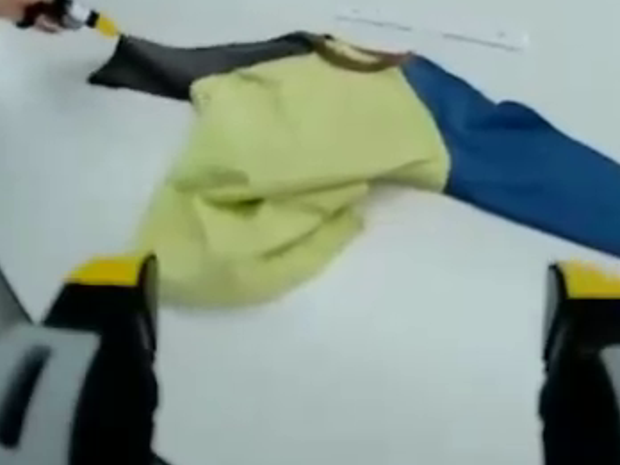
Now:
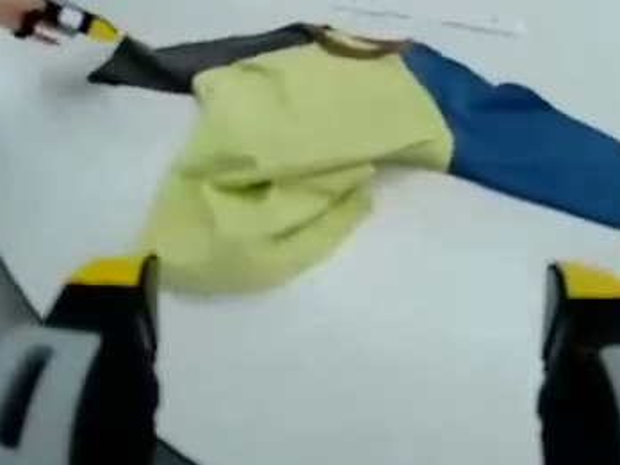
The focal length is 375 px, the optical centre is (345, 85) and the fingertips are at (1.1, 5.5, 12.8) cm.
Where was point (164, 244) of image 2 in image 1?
[161, 249]
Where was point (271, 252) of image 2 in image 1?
[263, 268]
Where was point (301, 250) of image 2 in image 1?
[295, 266]
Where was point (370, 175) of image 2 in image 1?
[364, 194]
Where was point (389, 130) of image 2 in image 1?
[386, 147]
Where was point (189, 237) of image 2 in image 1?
[180, 250]
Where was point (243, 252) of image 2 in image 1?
[233, 269]
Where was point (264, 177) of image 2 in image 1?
[256, 193]
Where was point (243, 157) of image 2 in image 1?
[236, 172]
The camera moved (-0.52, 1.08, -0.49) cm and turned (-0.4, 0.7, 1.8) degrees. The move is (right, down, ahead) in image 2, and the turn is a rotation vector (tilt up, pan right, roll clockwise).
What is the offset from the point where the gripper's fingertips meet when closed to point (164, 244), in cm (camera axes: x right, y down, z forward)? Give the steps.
Match in image 1: (161, 249)
Lens distortion: too large to triangulate
Depth: about 22.8 cm
Right of the camera: about -12.9 cm
Down from the camera: about 11.4 cm
From the fingertips = (right, down, depth) - fingertips = (-12.9, 11.4, 22.8) - (1.1, 5.5, 12.8) = (-14.0, 5.9, 10.0) cm
Between the fingers? no
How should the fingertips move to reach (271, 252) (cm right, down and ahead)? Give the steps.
Match in image 1: (263, 268)
Lens distortion: too large to triangulate
Depth: about 23.9 cm
Right of the camera: about -5.1 cm
Down from the camera: about 11.6 cm
From the fingertips = (right, down, depth) - fingertips = (-5.1, 11.6, 23.9) - (1.1, 5.5, 12.8) = (-6.2, 6.1, 11.1) cm
Between the fingers? no
